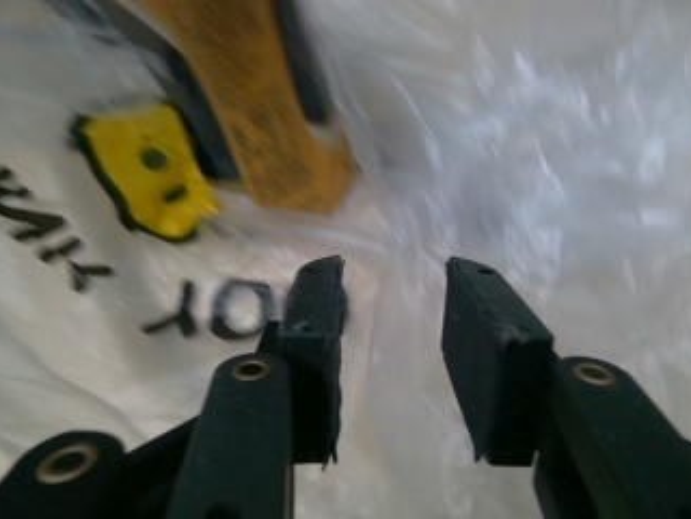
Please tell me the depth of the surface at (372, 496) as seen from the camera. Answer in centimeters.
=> 14.1
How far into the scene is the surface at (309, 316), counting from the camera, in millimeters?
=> 78
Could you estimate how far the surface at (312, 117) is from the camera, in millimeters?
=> 150
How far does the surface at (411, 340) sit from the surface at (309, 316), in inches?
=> 3.6
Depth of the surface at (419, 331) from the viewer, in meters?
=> 0.163
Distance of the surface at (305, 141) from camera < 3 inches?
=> no
